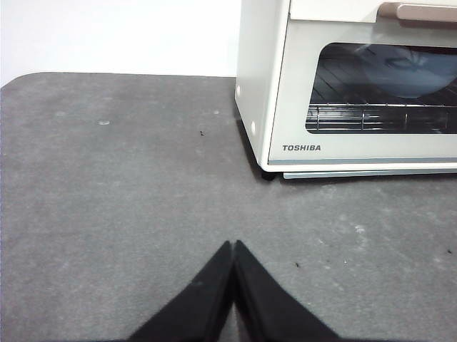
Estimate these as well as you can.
Which way is the handle at (398, 11) from the fingertips, left or right, and how far (meters)?
=> 0.124 m to the right
In the gripper's frame of reference, is the handle at (398, 11) up or down from the jaws' axis, and how much (meters)?
=> 0.099 m up
What forward distance along the gripper's pointing direction separates the fingertips from the handle at (398, 11) (meters)?
=> 0.169 m
